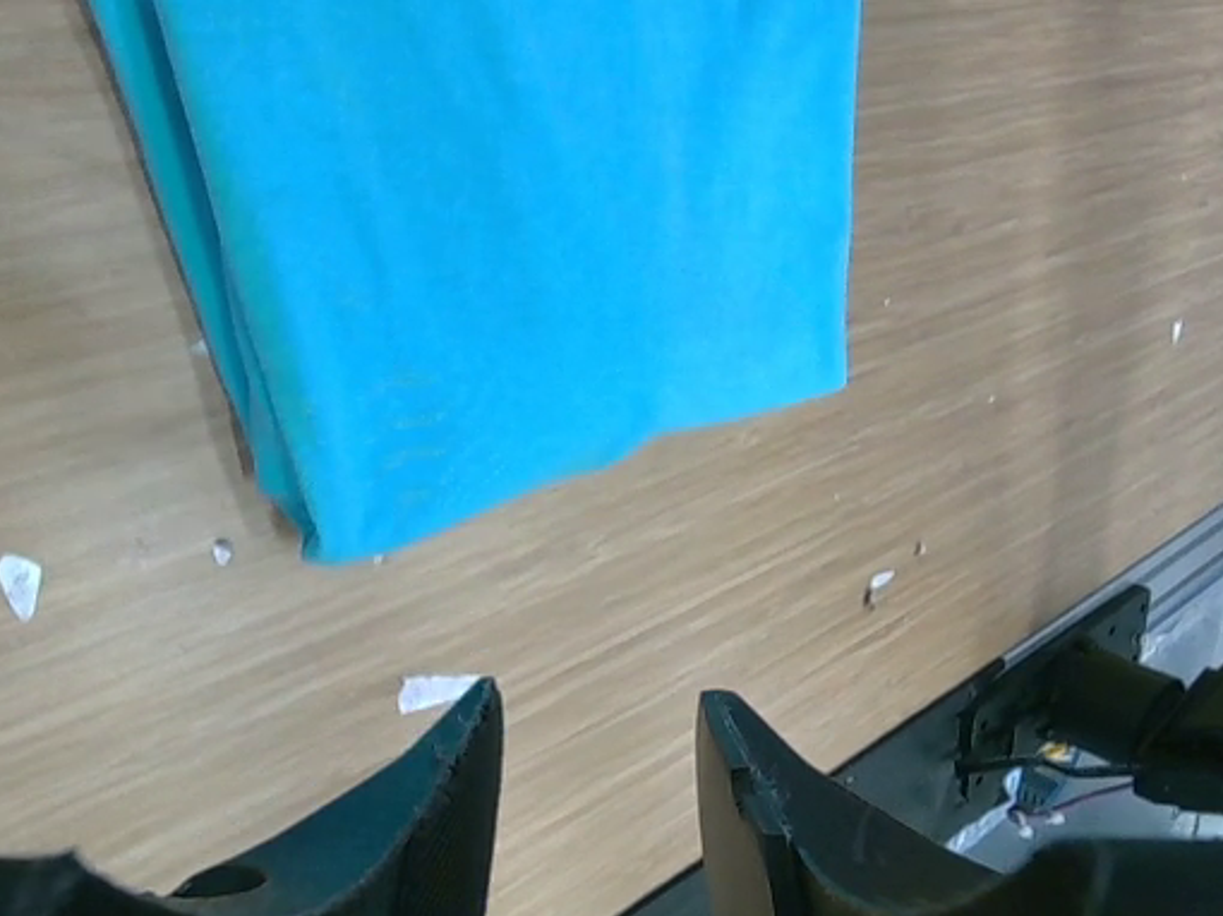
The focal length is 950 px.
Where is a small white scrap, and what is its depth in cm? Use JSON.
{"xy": [17, 574], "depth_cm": 22.2}
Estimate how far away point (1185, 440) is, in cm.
61.2
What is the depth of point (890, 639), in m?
0.467
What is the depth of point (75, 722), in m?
0.241
